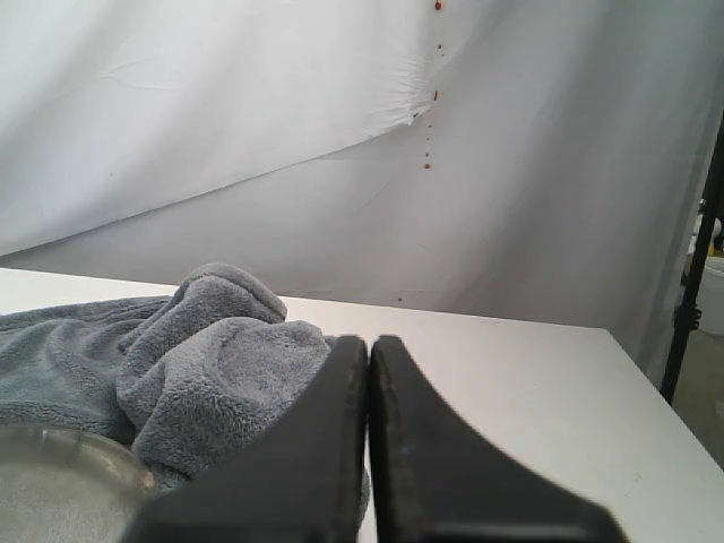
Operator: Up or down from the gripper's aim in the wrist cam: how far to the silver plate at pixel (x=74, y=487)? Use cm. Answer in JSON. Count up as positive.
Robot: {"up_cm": -21.2}
